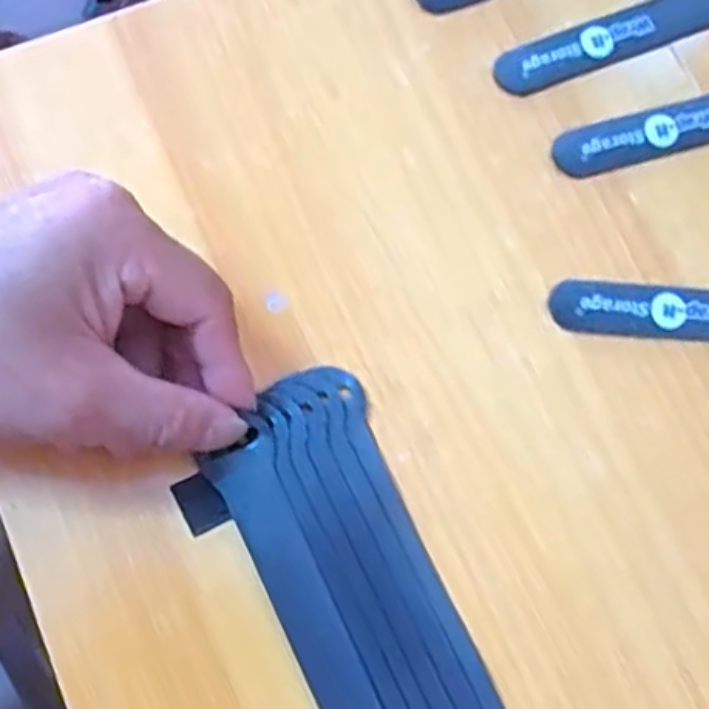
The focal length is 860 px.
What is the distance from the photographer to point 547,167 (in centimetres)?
33.0

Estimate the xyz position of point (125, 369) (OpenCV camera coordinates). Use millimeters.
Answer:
(-67, 5, 251)

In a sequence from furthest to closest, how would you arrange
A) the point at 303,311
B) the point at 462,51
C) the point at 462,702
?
the point at 462,51 > the point at 303,311 > the point at 462,702

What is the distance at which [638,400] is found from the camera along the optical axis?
308 mm

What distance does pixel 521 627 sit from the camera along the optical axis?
284 mm

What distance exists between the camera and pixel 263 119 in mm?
321

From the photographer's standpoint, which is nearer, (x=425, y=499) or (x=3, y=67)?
(x=425, y=499)

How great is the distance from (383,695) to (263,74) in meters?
0.225

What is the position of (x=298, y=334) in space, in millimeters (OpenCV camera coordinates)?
(-20, -7, 303)

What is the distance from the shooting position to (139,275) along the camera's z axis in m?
0.242

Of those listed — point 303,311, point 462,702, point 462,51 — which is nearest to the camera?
point 462,702

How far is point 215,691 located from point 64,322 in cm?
13.1

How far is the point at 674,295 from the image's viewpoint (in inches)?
12.46

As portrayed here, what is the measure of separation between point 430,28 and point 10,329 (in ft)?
0.682

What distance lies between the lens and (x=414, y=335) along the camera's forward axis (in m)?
0.307

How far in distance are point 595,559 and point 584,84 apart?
18.3cm

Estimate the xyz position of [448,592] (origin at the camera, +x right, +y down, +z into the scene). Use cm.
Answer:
(3.1, 8.0, 28.8)

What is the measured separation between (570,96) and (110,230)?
19.6cm

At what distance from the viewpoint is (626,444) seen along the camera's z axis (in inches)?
11.90

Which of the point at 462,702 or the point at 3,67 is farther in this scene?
the point at 3,67

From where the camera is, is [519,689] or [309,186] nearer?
[519,689]

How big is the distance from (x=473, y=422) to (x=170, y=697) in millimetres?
137

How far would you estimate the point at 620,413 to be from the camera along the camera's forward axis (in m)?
0.306
